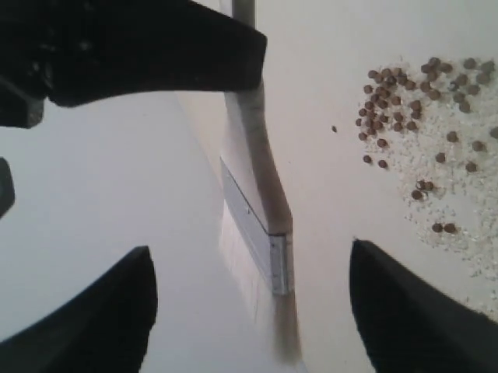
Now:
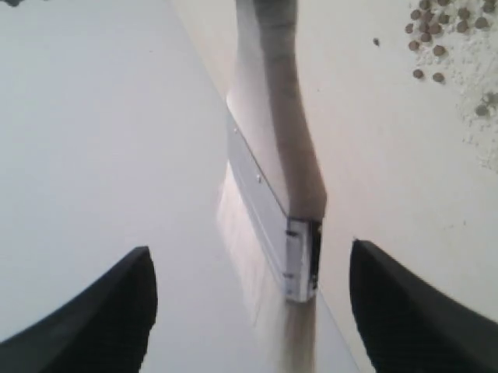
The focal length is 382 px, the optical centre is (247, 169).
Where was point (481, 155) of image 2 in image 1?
[419, 232]
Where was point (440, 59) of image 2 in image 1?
[383, 149]
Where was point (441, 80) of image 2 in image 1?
[385, 166]
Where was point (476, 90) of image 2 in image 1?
[411, 178]
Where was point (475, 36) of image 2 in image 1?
[408, 135]
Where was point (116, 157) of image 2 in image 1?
[105, 214]
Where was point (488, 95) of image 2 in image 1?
[420, 183]
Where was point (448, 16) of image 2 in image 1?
[387, 117]
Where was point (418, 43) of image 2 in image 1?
[366, 135]
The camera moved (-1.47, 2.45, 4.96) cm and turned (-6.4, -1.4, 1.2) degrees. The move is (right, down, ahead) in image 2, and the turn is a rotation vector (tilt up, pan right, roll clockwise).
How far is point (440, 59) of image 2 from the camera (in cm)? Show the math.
Same point in image 1: (383, 149)
Lens distortion: small
Corrected for the turn = (383, 149) rotated by (6.4, 1.4, -1.2) degrees = (395, 102)
Disparity in x = 395 - 440 = -45 px
Pixels from centre = 395 - 247 = 148 px
Depth = (focal length * move right - pixels from centre * move ahead) / disparity = (382 * (-1.47) - 148 * 4.96) / (-45) = (-561.54 - 734.08) / (-45) = -1295.62 / (-45) = 28.8 cm
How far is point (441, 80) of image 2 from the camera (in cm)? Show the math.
Same point in image 1: (385, 166)
Lens distortion: small
Corrected for the turn = (385, 166) rotated by (6.4, 1.4, -1.2) degrees = (396, 120)
Disparity in x = 396 - 441 = -45 px
Pixels from centre = 396 - 247 = 149 px
Depth = (focal length * move right - pixels from centre * move ahead) / disparity = (382 * (-1.47) - 149 * 4.96) / (-45) = (-561.54 - 739.04) / (-45) = -1300.58 / (-45) = 28.9 cm
